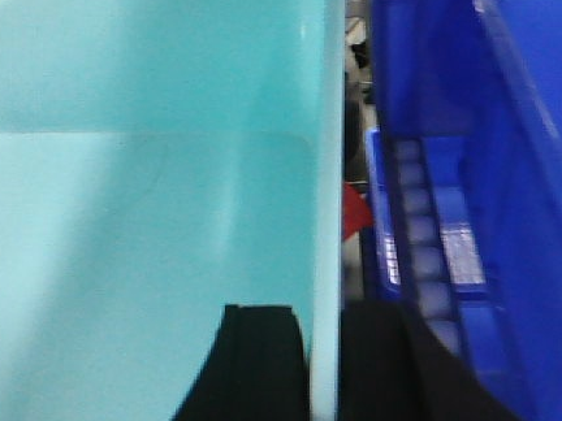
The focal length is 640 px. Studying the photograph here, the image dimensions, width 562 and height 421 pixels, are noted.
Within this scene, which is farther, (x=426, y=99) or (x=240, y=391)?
(x=426, y=99)

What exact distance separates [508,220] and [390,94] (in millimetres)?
195

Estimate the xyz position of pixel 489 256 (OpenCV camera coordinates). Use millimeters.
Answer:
(157, 35, 481)

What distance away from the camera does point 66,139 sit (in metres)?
0.25

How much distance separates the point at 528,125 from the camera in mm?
357

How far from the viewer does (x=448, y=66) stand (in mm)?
550

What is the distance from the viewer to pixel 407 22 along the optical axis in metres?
0.52

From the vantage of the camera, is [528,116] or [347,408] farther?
[528,116]

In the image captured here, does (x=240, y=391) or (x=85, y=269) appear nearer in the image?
(x=240, y=391)

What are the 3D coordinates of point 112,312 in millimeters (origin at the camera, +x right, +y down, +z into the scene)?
(-55, 33, 217)

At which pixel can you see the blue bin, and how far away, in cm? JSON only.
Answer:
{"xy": [94, 179], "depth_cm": 23.6}

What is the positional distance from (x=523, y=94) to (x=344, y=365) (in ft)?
1.04

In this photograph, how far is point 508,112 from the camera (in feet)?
1.32

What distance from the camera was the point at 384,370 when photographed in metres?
0.10

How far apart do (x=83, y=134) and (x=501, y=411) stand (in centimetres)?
20.1

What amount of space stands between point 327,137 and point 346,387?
3.51 inches

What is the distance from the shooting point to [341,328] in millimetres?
108

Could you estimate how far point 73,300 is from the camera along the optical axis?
21.9 centimetres
